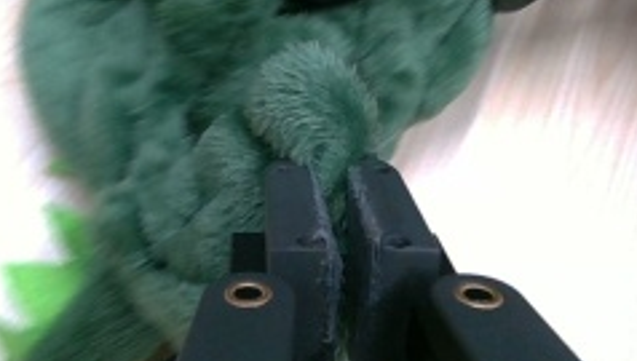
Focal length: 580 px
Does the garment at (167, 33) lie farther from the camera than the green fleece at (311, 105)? Yes
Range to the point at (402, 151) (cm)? Roughly 20.9 cm
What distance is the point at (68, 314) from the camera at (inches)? Roughly 6.1 in
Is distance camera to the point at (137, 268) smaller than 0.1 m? No
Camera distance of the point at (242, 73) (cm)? Roughly 16.4 cm
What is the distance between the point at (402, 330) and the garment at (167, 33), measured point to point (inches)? Roughly 4.6 in
